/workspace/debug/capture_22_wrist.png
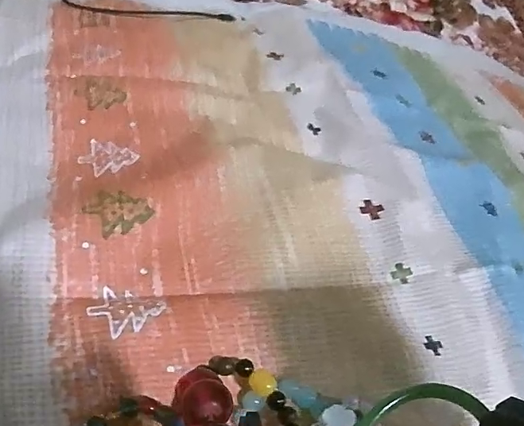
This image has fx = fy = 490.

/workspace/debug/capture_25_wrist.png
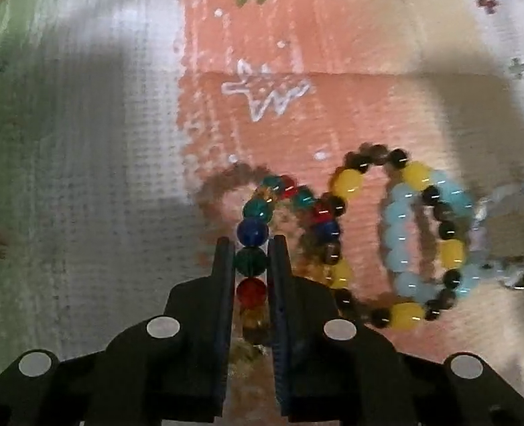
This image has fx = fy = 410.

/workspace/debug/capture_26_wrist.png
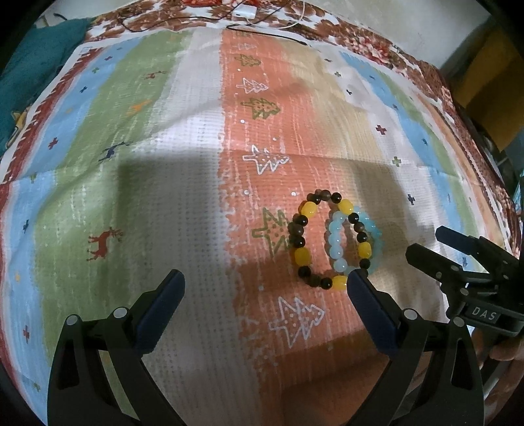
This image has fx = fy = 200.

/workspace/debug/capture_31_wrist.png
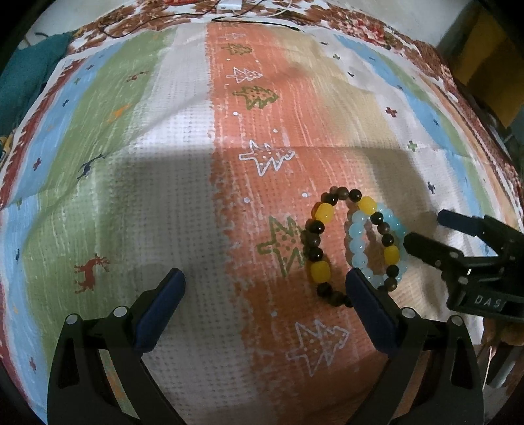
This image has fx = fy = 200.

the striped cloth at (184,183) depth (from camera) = 12.9 centimeters
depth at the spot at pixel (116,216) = 11.1 centimeters
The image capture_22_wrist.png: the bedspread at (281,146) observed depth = 40.9 centimeters
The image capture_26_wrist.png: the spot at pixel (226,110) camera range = 17.6 centimeters
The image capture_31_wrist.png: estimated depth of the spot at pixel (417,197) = 16.5 centimeters
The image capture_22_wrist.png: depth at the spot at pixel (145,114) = 38.0 centimeters
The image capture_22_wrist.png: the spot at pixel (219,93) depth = 43.4 centimeters
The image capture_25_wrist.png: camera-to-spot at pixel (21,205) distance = 15.1 centimeters
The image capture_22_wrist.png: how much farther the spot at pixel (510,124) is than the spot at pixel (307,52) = 9.2 centimeters
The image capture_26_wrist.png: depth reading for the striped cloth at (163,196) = 14.3 centimeters
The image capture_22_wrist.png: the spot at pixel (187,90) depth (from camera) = 42.1 centimeters
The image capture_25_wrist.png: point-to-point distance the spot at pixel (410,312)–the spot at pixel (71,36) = 19.7 centimeters
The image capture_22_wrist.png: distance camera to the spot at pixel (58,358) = 22.1 centimeters
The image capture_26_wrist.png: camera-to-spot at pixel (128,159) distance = 13.4 centimeters
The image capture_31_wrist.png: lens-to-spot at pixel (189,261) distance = 11.1 centimeters
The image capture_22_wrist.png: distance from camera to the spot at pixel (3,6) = 45.4 centimeters
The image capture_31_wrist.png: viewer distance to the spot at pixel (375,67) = 28.8 centimeters
